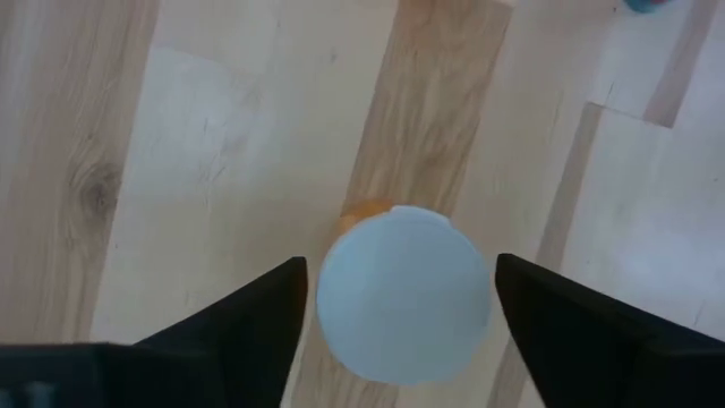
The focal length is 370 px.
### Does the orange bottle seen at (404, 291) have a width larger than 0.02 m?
Yes.

